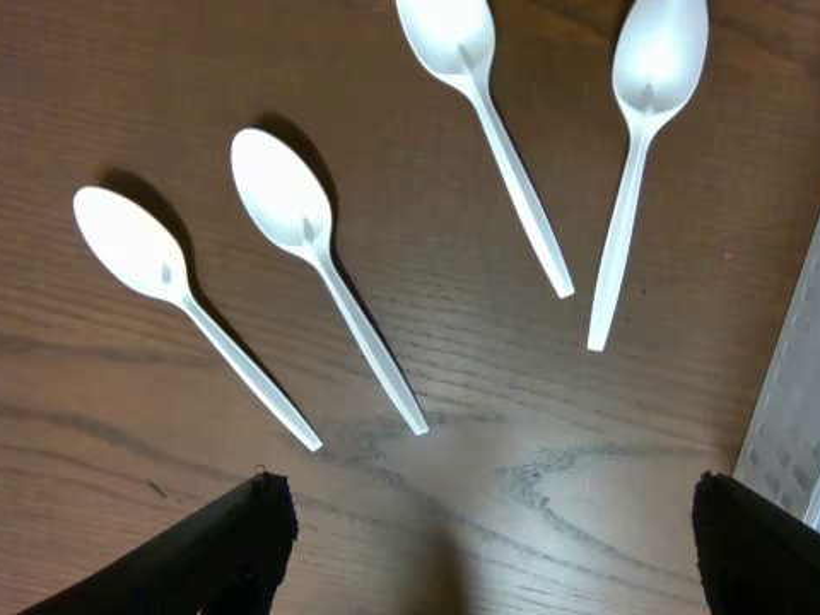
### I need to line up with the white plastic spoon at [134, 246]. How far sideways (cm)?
17.1 cm to the left

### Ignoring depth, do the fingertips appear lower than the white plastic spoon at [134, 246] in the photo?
yes

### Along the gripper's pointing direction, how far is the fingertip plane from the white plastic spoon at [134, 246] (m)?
0.183 m

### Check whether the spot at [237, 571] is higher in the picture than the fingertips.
no

